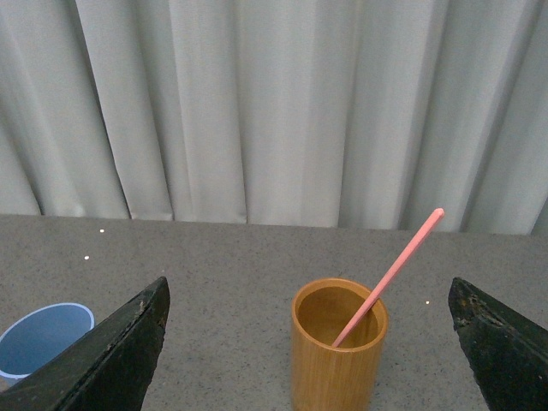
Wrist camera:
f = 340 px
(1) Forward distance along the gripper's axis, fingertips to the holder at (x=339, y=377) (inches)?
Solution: 3.7in ahead.
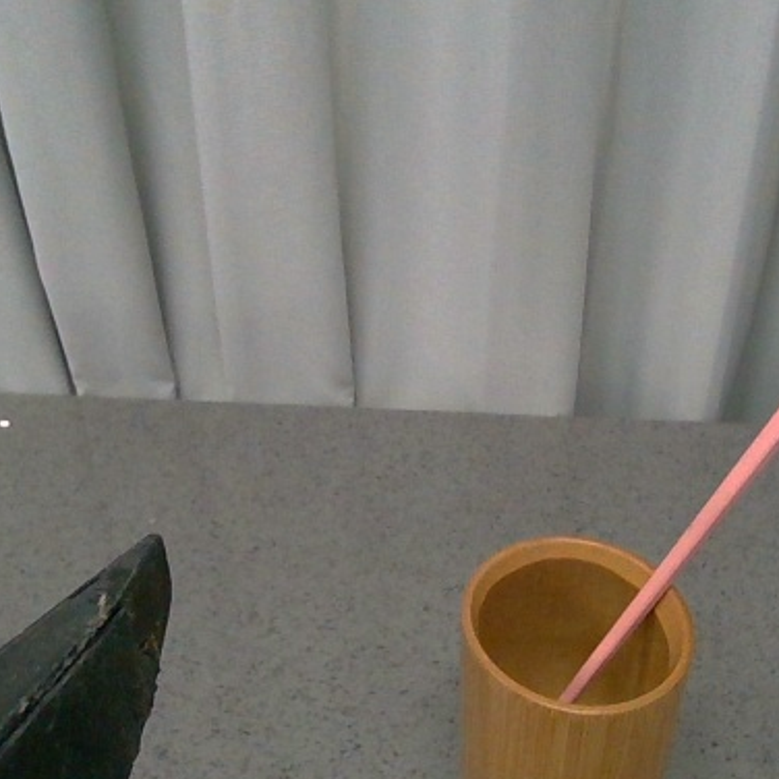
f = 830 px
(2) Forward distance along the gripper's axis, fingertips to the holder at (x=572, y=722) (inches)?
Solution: 3.8in ahead.
